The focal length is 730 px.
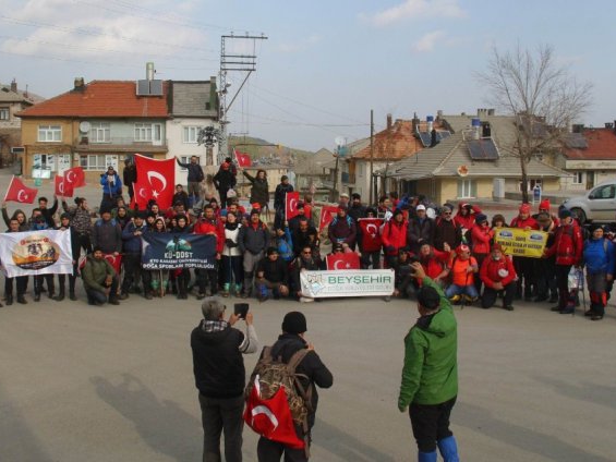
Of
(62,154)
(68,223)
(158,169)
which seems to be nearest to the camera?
(68,223)

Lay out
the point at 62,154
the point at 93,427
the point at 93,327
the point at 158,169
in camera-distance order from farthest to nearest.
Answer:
the point at 62,154 → the point at 158,169 → the point at 93,327 → the point at 93,427

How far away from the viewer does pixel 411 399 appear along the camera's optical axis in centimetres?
580

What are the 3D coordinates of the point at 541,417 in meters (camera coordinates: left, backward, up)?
(-2.54, -7.95, -2.03)

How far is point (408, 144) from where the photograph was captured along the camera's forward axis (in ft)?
225

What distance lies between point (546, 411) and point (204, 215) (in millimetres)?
9172

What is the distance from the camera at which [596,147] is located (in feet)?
232

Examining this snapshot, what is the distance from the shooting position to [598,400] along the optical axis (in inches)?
336

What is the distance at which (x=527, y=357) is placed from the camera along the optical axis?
10.4 m

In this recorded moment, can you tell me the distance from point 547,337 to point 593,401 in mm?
3283

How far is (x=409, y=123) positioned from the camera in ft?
237

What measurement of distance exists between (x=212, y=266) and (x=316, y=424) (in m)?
7.62

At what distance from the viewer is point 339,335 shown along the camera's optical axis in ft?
39.1

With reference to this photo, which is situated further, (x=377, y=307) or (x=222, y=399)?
(x=377, y=307)

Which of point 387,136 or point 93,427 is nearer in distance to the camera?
point 93,427

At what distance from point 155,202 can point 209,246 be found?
345 cm

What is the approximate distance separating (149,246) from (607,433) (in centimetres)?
987

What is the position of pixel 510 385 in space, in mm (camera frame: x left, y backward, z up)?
(-2536, -9139, -1930)

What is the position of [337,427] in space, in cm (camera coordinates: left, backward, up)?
(-31, -767, -208)

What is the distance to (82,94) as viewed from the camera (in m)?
64.1

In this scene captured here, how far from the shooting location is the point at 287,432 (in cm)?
547

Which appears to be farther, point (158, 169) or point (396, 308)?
point (158, 169)

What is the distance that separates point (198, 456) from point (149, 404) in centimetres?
170
